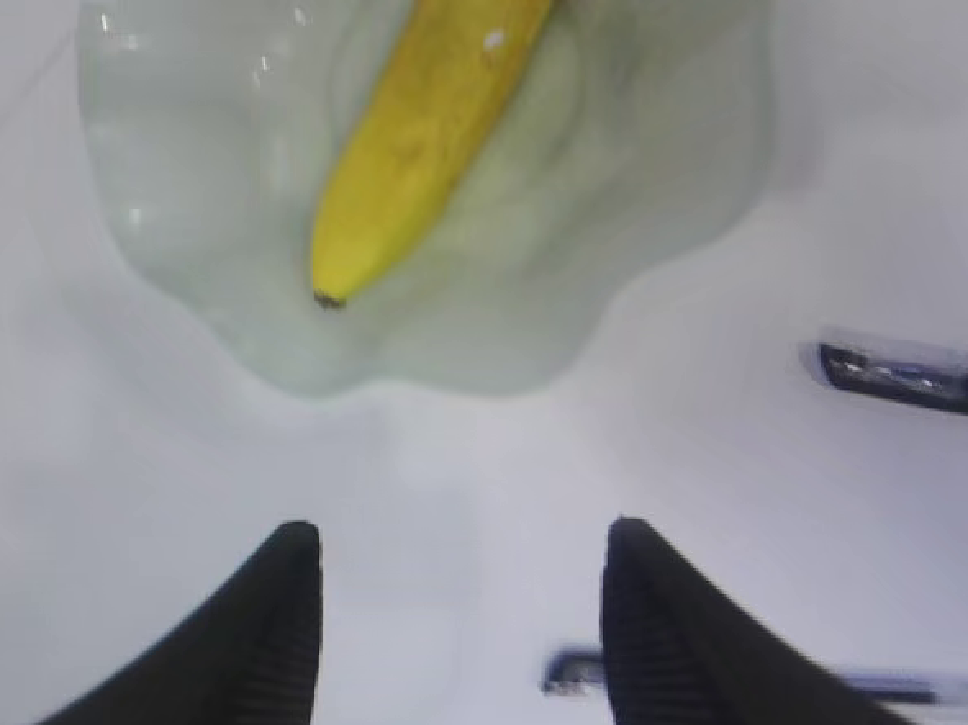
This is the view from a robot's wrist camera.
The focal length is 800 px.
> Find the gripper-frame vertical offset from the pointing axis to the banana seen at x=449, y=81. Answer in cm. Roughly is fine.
up 7 cm
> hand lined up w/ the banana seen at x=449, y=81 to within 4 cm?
no
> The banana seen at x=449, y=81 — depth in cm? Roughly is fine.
24 cm
